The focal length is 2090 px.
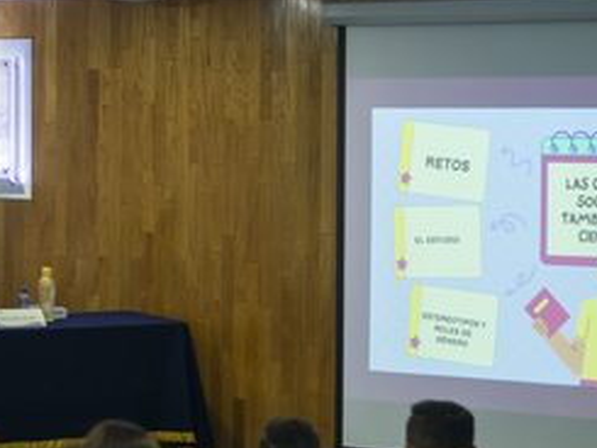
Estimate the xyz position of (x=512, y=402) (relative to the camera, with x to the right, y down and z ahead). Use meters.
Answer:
(1.15, 0.96, 11.29)

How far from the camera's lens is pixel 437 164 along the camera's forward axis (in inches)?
452

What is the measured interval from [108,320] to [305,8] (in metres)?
2.10

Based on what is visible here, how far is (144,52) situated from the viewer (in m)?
12.6

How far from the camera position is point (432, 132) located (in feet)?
37.7

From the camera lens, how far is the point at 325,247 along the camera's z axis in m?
11.9

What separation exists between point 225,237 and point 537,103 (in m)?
2.15

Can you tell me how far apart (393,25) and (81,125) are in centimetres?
229

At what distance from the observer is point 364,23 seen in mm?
11639

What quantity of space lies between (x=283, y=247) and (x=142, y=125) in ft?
4.07

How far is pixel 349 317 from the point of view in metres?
11.8

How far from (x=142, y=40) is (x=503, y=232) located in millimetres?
2676

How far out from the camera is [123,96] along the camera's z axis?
41.6 feet

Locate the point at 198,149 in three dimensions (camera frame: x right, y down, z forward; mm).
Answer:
(-589, -439, 12352)

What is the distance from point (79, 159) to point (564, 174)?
10.8ft

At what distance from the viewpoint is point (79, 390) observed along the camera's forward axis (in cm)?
1150

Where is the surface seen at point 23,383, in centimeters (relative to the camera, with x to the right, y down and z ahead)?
(-149, 87, 1128)

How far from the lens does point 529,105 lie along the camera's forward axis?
1116 centimetres
